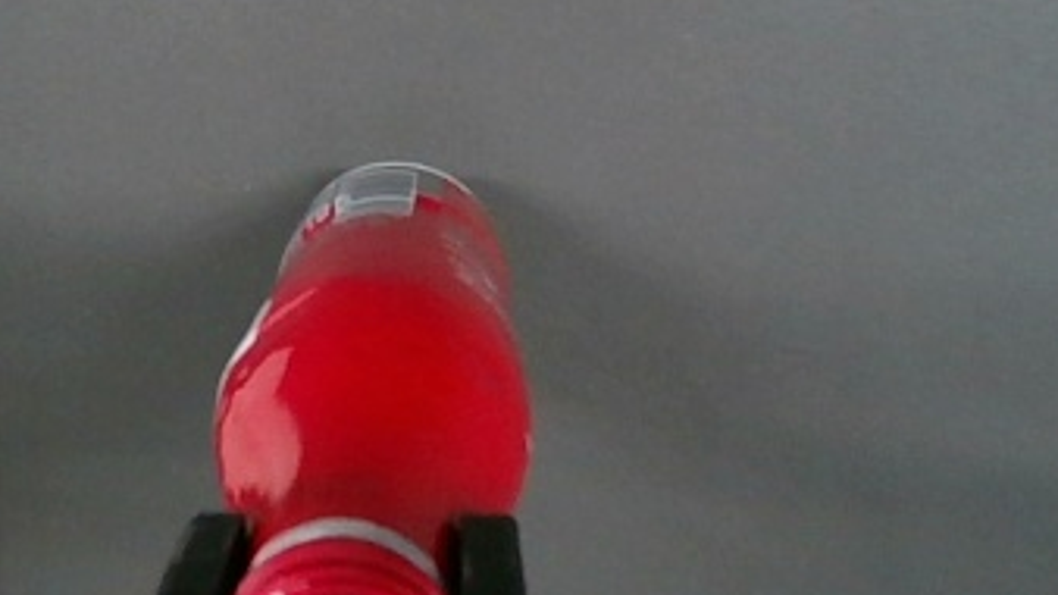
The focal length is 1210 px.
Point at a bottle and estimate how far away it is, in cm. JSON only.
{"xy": [374, 399], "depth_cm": 17.5}
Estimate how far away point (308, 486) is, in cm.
15.7
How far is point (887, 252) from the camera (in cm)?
33.1
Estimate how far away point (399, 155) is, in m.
0.331
